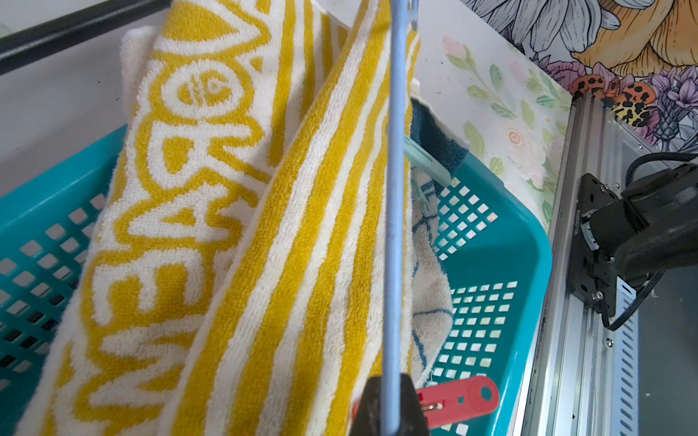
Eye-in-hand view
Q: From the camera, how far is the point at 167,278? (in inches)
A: 6.2 in
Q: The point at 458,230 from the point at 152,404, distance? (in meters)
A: 0.242 m
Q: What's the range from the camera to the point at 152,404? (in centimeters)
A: 14.4 cm
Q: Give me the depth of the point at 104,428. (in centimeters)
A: 14.0 cm
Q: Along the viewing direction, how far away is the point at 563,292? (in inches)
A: 15.1 in
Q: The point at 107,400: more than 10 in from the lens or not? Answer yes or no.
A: No
